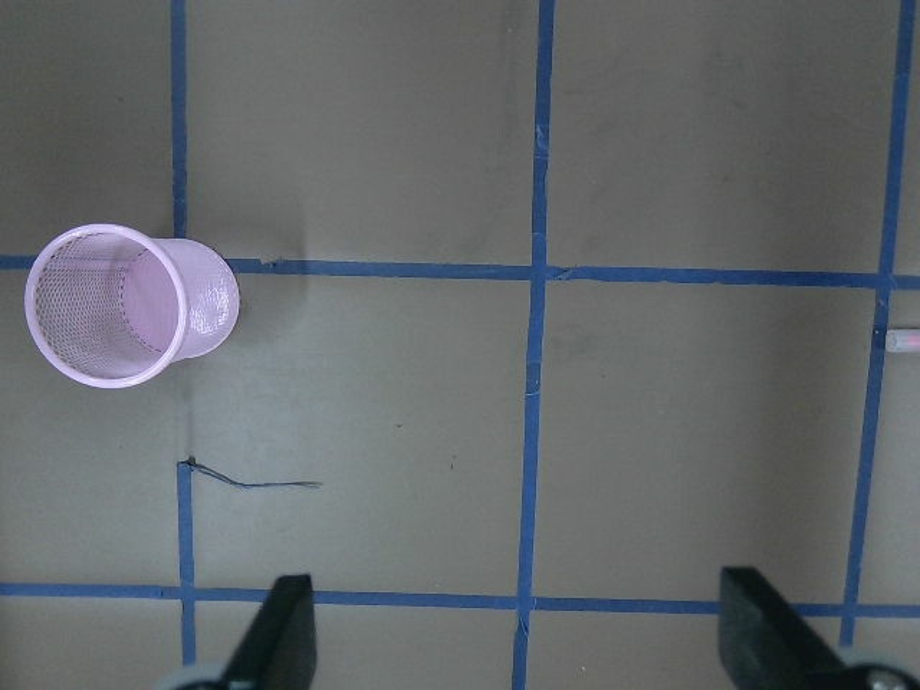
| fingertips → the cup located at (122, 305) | 15.5in. |
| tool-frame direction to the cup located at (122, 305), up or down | Up. |
